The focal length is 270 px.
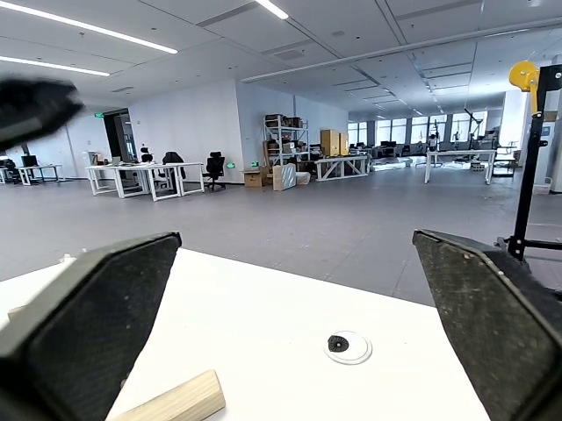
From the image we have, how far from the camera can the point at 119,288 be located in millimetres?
66

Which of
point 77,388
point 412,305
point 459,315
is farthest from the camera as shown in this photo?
point 412,305

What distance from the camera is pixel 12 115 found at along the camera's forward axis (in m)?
0.141

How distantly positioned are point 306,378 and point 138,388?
0.183 metres

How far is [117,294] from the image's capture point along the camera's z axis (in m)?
0.065

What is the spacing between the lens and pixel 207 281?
1.685 feet

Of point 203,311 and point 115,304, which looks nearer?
point 115,304

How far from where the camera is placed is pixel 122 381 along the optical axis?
0.066 meters

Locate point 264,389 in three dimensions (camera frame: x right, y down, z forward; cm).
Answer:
(-2.9, 17.2, 27.5)

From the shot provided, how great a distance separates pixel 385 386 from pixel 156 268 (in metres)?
0.276

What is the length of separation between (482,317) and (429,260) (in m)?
0.025

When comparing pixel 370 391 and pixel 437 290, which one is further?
pixel 370 391

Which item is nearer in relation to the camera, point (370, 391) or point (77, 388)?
point (77, 388)

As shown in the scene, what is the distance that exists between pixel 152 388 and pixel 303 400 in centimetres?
16.3

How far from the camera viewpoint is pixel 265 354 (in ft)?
1.059

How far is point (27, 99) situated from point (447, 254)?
0.215 m

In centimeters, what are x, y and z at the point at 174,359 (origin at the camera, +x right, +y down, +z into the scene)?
(-14.4, 16.6, 32.5)

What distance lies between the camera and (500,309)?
5.8 centimetres

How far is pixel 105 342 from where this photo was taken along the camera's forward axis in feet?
0.201

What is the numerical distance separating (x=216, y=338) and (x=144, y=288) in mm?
317

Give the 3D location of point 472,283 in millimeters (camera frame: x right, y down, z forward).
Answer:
(45, 15, 67)

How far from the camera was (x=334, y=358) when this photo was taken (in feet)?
1.013

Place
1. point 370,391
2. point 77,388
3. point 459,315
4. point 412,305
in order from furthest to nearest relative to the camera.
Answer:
1. point 412,305
2. point 370,391
3. point 459,315
4. point 77,388
